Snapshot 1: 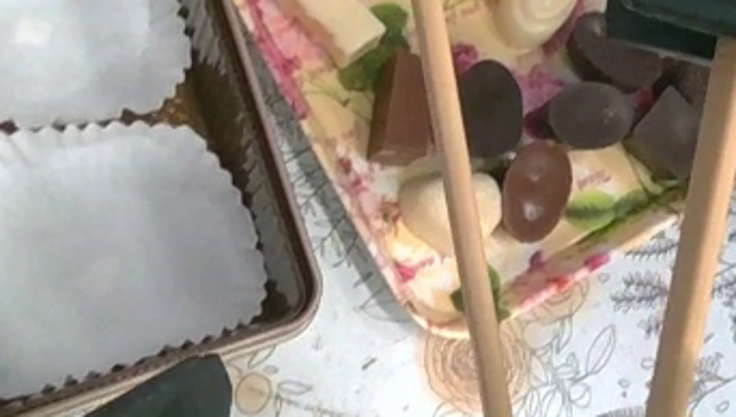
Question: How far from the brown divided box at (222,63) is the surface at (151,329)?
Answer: I get 8.4 centimetres.

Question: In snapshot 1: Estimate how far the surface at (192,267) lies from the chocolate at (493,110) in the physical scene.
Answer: My estimate is 11.2 centimetres.

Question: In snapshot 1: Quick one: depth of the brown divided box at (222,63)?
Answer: Somewhere near 27.7 centimetres.

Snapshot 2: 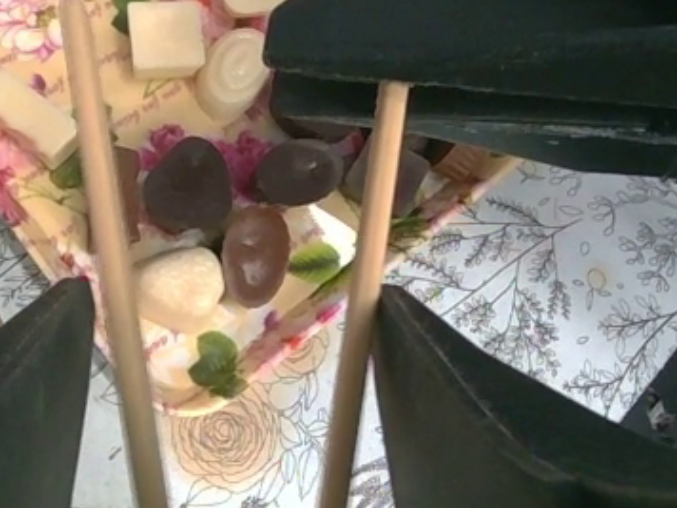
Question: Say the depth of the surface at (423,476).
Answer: It's 11.1 centimetres away.

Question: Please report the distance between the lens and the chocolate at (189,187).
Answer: About 28.4 centimetres from the camera.

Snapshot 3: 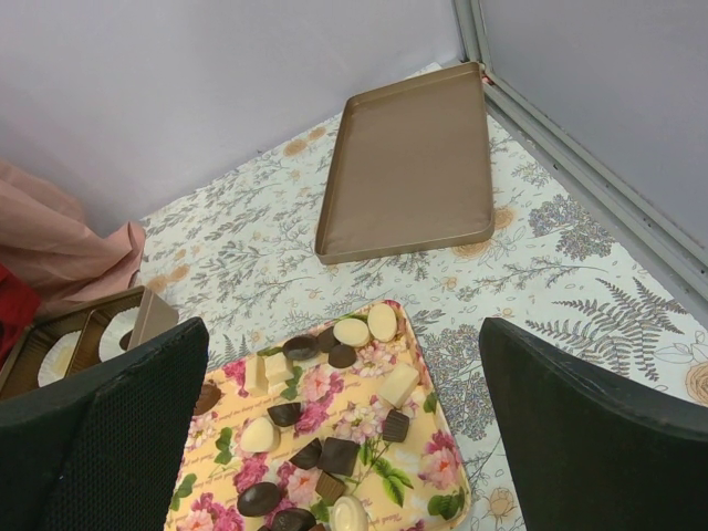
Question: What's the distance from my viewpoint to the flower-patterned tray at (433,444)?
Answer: Around 38.1 centimetres.

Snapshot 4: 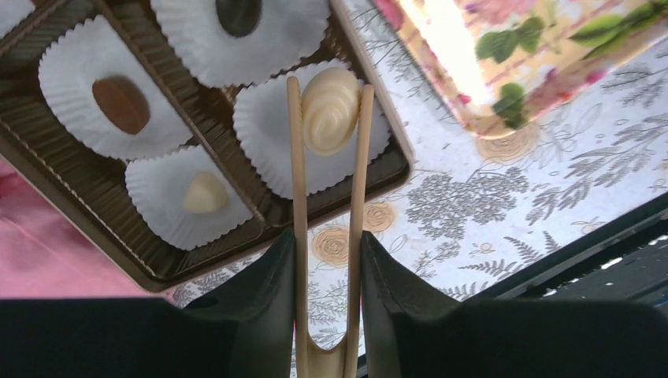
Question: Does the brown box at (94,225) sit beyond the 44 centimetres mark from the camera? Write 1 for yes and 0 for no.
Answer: 0

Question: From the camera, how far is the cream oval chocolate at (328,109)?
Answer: Approximately 13.8 centimetres.

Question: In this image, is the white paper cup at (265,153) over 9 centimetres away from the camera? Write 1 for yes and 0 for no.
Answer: 1

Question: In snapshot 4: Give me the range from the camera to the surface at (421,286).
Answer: Around 8.5 centimetres.

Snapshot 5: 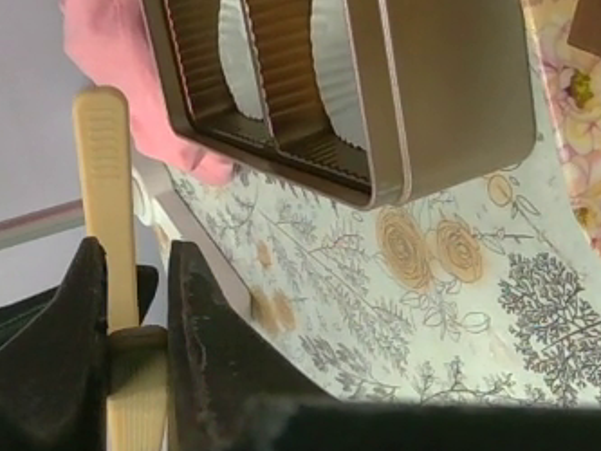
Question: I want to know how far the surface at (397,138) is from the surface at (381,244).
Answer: Somewhere around 14.3 centimetres.

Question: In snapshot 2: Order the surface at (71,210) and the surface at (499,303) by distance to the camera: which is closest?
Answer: Looks like the surface at (71,210).

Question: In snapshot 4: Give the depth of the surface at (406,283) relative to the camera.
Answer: Estimated at 8.6 centimetres.

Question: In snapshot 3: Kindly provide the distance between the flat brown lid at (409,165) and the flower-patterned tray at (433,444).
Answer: Just about 35.1 centimetres.

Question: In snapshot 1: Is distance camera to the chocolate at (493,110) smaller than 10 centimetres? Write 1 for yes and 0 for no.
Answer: 0

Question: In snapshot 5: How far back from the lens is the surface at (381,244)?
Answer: It's roughly 38.4 centimetres from the lens.

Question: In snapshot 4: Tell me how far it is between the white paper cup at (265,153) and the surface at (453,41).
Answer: Estimated: 13.3 centimetres.

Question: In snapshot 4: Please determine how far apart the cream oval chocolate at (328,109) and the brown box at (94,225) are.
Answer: That's roughly 17.5 centimetres.

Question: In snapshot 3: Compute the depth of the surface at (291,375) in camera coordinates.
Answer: The depth is 46.8 centimetres.

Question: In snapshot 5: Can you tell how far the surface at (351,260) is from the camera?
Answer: The surface at (351,260) sits about 41.8 centimetres away.

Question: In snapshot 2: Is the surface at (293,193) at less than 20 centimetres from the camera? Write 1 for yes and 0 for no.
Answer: 0

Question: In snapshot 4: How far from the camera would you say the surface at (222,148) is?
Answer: Roughly 19.6 centimetres.

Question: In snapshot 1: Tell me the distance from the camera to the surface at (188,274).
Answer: It's about 29.9 centimetres away.

